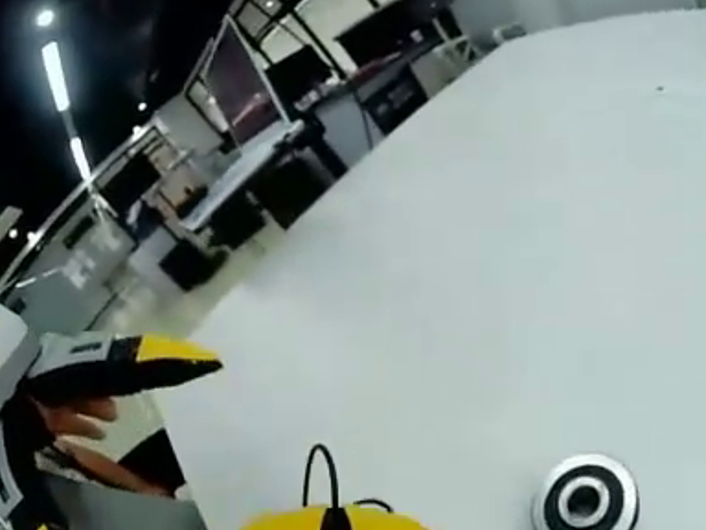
camera-to-spot at 401,297 distance (inches): 11.6
the spot at 565,387 observed depth (inches): 6.3
range to the spot at 399,216 (inches): 16.0
the spot at 493,207-to-spot at 254,103 depth gap (inches): 14.1
the spot at 607,168 depth from viewpoint (inches): 10.4
the spot at 214,142 observed depth (inches): 200.8
distance between the spot at 254,103 and the spot at 607,168 (inches): 24.0
